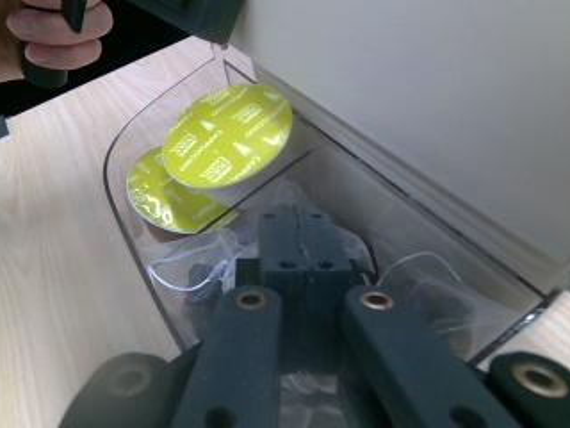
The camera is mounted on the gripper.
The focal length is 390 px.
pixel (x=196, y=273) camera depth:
12 cm
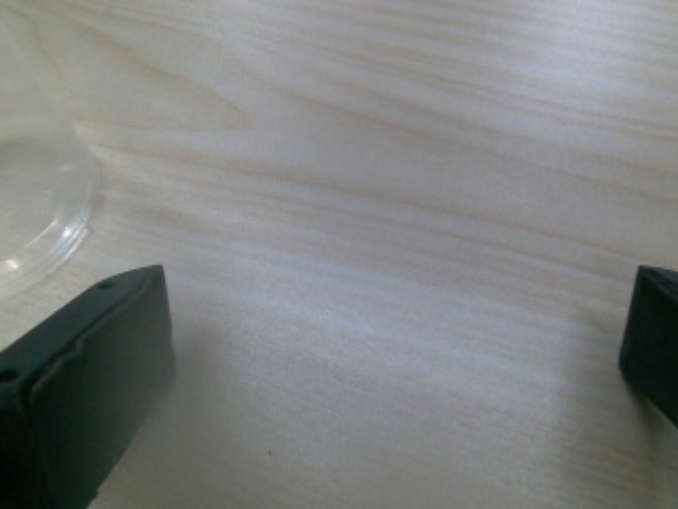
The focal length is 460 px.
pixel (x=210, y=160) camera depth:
13 cm
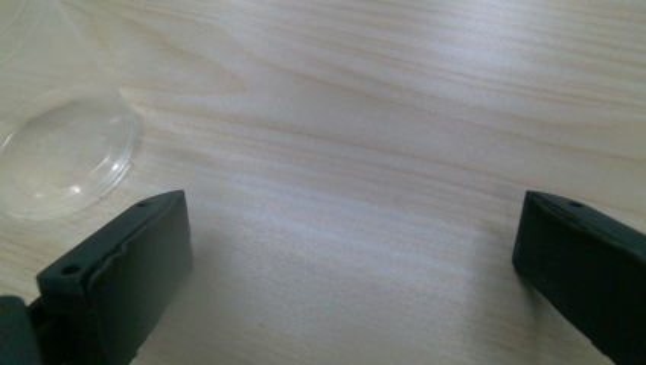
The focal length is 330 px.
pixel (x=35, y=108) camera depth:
12 cm
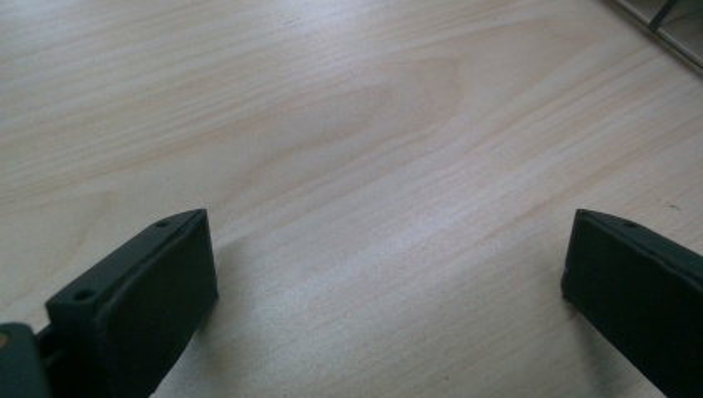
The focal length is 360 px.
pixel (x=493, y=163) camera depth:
11 cm
